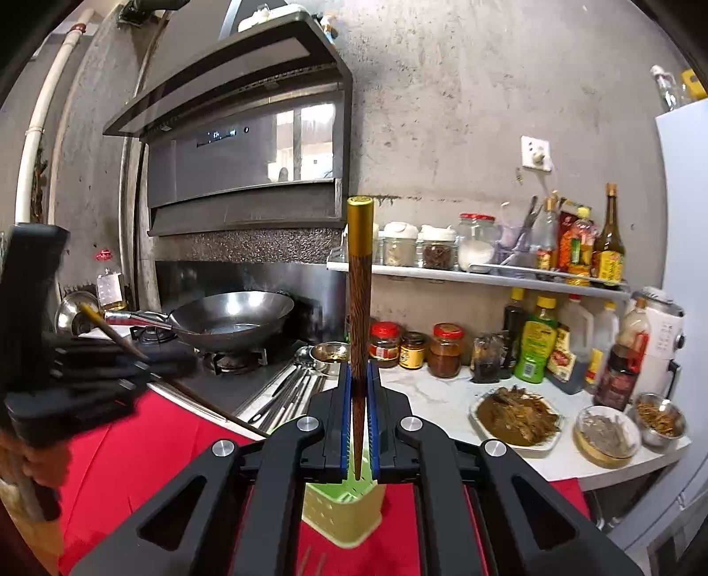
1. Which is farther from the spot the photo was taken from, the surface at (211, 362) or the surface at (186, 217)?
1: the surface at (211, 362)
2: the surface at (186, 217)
2: the surface at (186, 217)
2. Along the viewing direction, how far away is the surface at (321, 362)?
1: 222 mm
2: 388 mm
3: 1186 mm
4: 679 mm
4: 679 mm
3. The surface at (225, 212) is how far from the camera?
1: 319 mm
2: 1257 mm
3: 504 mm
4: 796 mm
4: 796 mm
